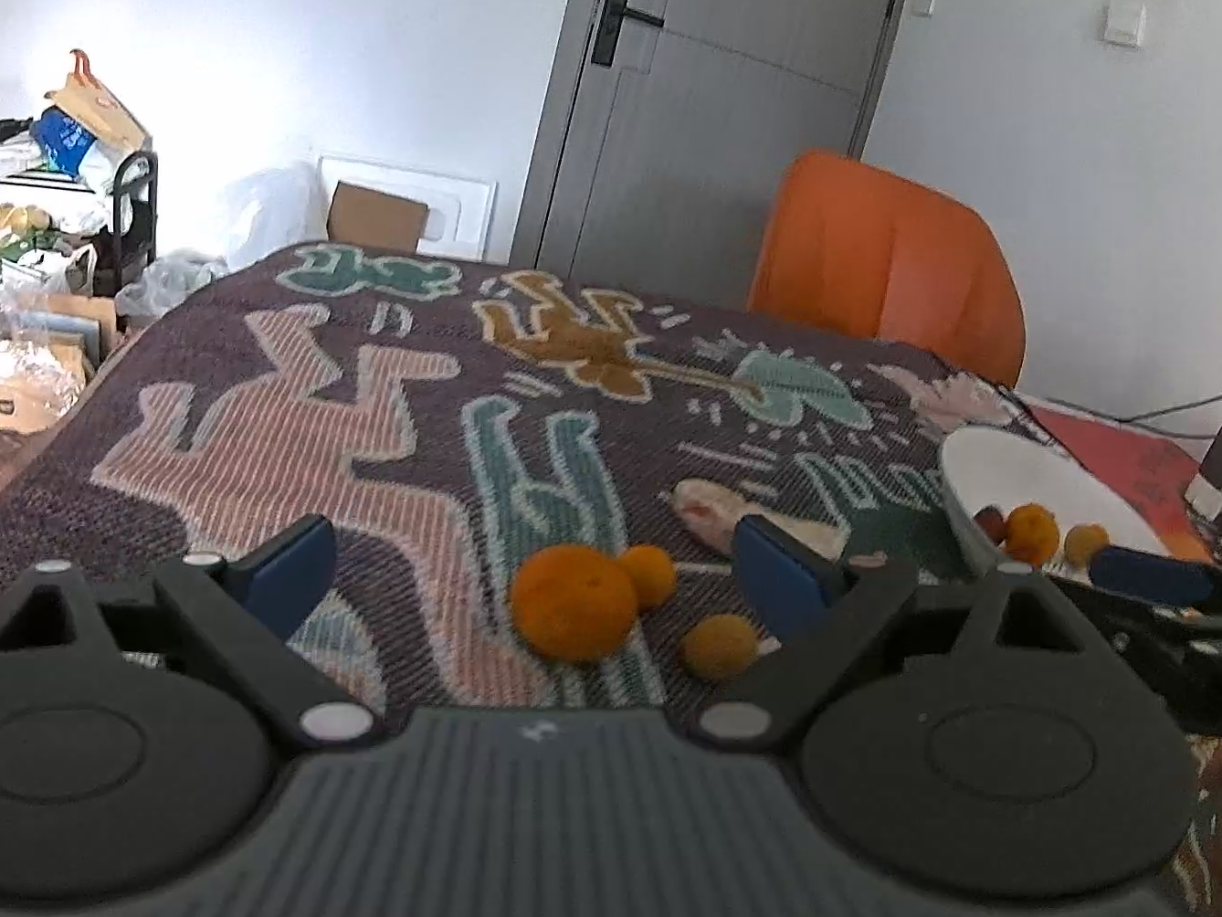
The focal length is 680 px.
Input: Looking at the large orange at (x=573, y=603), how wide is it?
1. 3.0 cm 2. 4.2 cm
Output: 2
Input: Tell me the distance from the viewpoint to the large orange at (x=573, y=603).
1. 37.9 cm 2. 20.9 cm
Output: 2
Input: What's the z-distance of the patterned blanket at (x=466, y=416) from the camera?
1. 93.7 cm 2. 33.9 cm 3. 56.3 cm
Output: 2
